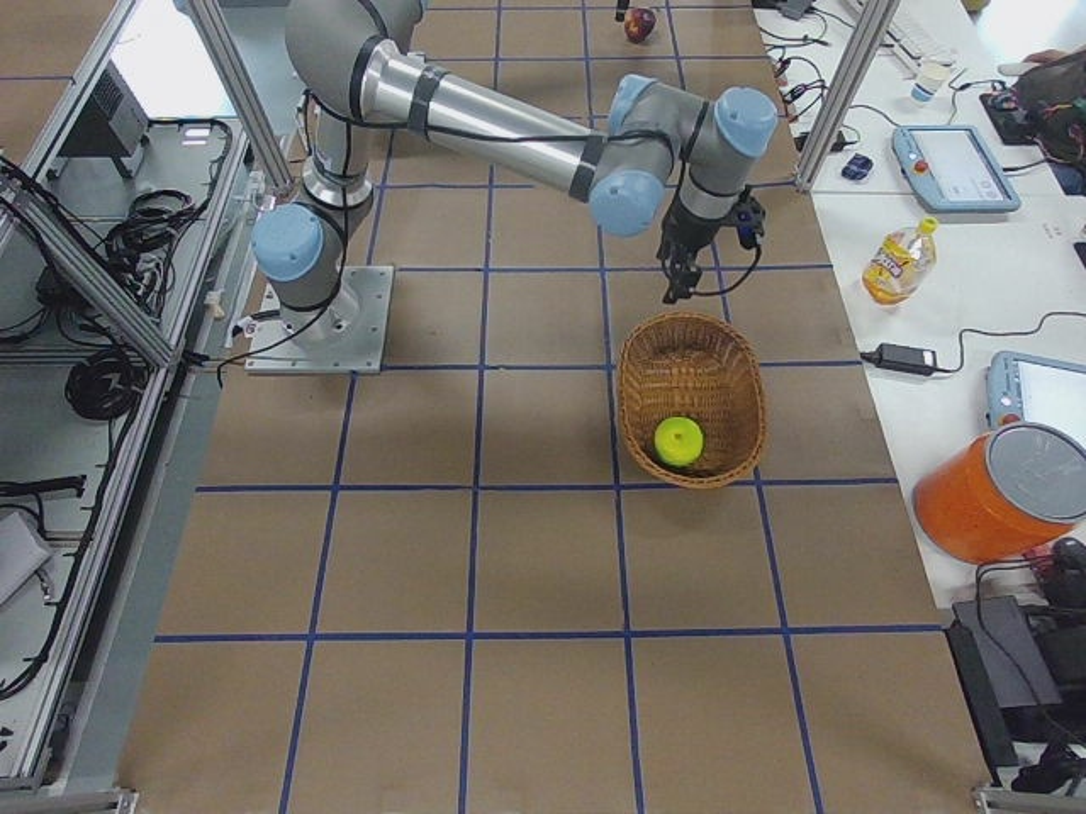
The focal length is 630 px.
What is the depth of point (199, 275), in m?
2.161
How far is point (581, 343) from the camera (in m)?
1.212
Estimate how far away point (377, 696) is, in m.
0.908
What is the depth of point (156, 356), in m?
1.942
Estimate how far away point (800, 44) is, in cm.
181.5
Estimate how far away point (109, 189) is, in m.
2.343
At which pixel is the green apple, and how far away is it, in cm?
(679, 441), 101.0 cm
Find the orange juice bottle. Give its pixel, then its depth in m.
(903, 255), 1.263 m
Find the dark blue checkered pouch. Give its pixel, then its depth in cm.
(857, 167), 152.0 cm
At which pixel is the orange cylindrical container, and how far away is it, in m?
(1005, 490), 0.919 m
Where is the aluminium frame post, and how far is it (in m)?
(871, 36), 1.102 m
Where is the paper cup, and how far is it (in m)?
(934, 73), 1.632 m
